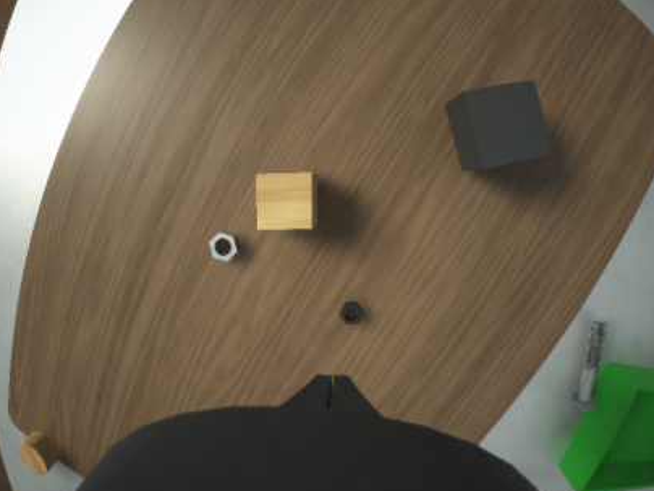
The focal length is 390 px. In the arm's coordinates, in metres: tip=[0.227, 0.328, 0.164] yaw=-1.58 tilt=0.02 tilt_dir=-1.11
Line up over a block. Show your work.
Block: at (287, 201)
Spot straight below the gripper: (340, 283)
Offset right in the image ~ -0.027 m
Offset up in the image ~ 0.052 m
Image right, in the arm's axes = (cos(yaw), sin(yaw)) = (cos(-1.58), sin(-1.58)) = (-0.009, -1.000)
Image up, in the arm's axes = (-sin(yaw), cos(yaw)) = (1.000, -0.009)
Move = offset right * image right + offset up * image up = -0.027 * (-0.009, -1.000) + 0.052 * (1.000, -0.009) = (0.052, 0.027) m
Goal = tip + move = (0.227, 0.328) + (0.052, 0.027) = (0.279, 0.355) m
Distance to move = sqrt(0.052**2 + 0.027**2) = 0.059 m
Already lined up (within 0.02 m)? 0.059 >= 0.02, so no
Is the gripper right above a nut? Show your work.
Nut: at (350, 320)
Spot straight below the gripper: (340, 283)
Offset right in the image ~ 0.006 m
Offset up in the image ~ -0.022 m
Image right, in the arm's axes = (cos(yaw), sin(yaw)) = (cos(-1.58), sin(-1.58)) = (-0.009, -1.000)
Image up, in the arm's axes = (-sin(yaw), cos(yaw)) = (1.000, -0.009)
Move = offset right * image right + offset up * image up = 0.006 * (-0.009, -1.000) + (-0.022) * (1.000, -0.009) = (-0.022, -0.006) m
Goal = tip + move = (0.227, 0.328) + (-0.022, -0.006) = (0.205, 0.322) m
Distance to move = sqrt((-0.022)**2 + (-0.006)**2) = 0.023 m
Lined up (within 0.02 m)? 0.023 >= 0.02, so no
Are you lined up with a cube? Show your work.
Cube: at (497, 125)
Spot straight below the gripper: (340, 283)
Offset right in the image ~ 0.079 m
Offset up in the image ~ 0.095 m
Image right, in the arm's axes = (cos(yaw), sin(yaw)) = (cos(-1.58), sin(-1.58)) = (-0.009, -1.000)
Image up, in the arm's axes = (-sin(yaw), cos(yaw)) = (1.000, -0.009)
Move = offset right * image right + offset up * image up = 0.079 * (-0.009, -1.000) + 0.095 * (1.000, -0.009) = (0.094, -0.080) m
Goal = tip + move = (0.227, 0.328) + (0.094, -0.080) = (0.321, 0.248) m
Distance to move = sqrt(0.094**2 + (-0.080)**2) = 0.123 m
Lined up (within 0.02 m)? 0.123 >= 0.02, so no
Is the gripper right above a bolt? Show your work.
Bolt: at (591, 367)
Spot straight below the gripper: (340, 283)
Offset right in the image ~ 0.185 m
Offset up in the image ~ -0.058 m
Image right, in the arm's axes = (cos(yaw), sin(yaw)) = (cos(-1.58), sin(-1.58)) = (-0.009, -1.000)
Image up, in the arm's axes = (-sin(yaw), cos(yaw)) = (1.000, -0.009)
Move = offset right * image right + offset up * image up = 0.185 * (-0.009, -1.000) + (-0.058) * (1.000, -0.009) = (-0.060, -0.184) m
Goal = tip + move = (0.227, 0.328) + (-0.060, -0.184) = (0.167, 0.144) m
Distance to move = sqrt((-0.060)**2 + (-0.184)**2) = 0.194 m
Lined up (within 0.02 m)? 0.194 >= 0.02, so no
